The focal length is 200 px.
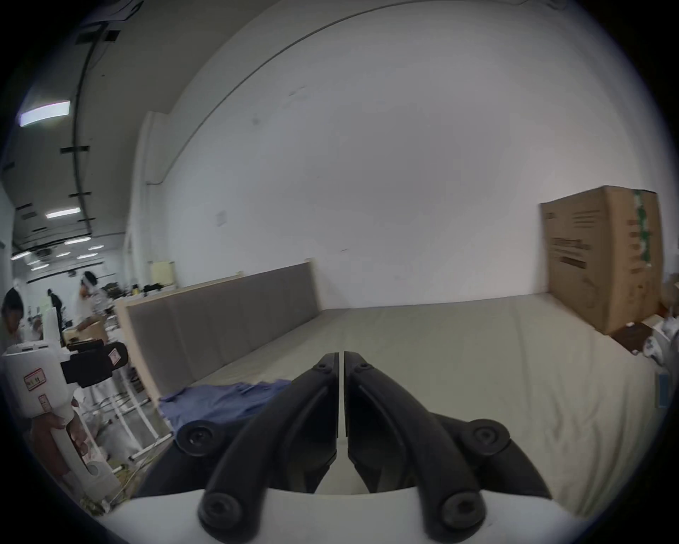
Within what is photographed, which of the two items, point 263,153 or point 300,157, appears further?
point 263,153

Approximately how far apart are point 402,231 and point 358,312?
1.829 ft

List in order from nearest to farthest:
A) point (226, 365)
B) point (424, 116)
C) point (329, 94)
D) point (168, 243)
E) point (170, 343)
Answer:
point (170, 343), point (226, 365), point (424, 116), point (329, 94), point (168, 243)

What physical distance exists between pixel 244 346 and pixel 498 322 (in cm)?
113.5

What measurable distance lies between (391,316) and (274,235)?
1.123m

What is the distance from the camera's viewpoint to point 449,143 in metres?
0.888

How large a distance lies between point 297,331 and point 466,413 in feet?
3.028

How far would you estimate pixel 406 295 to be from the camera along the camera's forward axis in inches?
46.35

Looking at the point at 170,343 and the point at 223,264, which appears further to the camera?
the point at 223,264

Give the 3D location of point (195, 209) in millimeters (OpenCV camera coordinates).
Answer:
(-1978, -864, 2224)

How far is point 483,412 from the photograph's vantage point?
0.947 ft

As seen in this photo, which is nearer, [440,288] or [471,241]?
[471,241]

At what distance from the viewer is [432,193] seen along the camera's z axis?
100.2cm

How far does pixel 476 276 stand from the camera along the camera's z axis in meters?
0.961

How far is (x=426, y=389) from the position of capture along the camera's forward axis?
43.6 centimetres

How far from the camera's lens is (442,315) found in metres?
0.893

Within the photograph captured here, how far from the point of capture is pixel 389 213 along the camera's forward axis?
114.0 cm

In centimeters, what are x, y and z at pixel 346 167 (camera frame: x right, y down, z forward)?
(4.4, -68.9, 120.6)

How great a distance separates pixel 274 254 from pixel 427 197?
1231mm

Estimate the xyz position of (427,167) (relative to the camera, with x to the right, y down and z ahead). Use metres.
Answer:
(0.507, -0.599, 0.981)

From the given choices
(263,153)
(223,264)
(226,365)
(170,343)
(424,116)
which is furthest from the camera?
(223,264)

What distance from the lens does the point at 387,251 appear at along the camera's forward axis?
1.188m

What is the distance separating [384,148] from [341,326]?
108.2 cm
